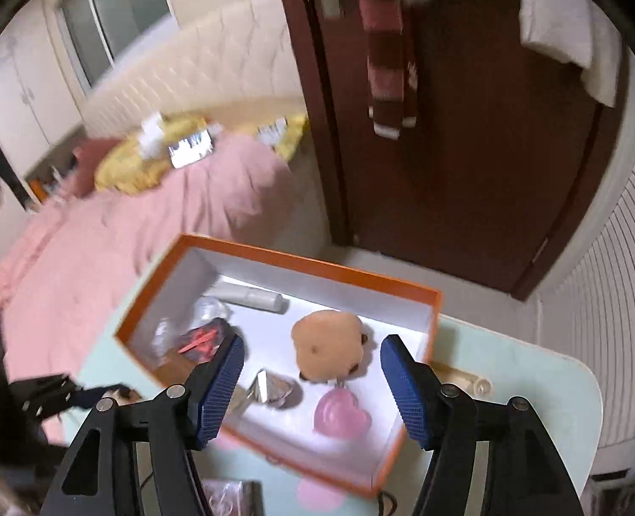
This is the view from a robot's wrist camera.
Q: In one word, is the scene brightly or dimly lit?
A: Brightly
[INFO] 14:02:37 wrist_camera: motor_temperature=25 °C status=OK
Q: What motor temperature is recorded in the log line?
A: 25 °C
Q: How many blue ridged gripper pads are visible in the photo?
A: Two pads
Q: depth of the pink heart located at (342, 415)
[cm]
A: 15.6
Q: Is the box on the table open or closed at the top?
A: Open at the top
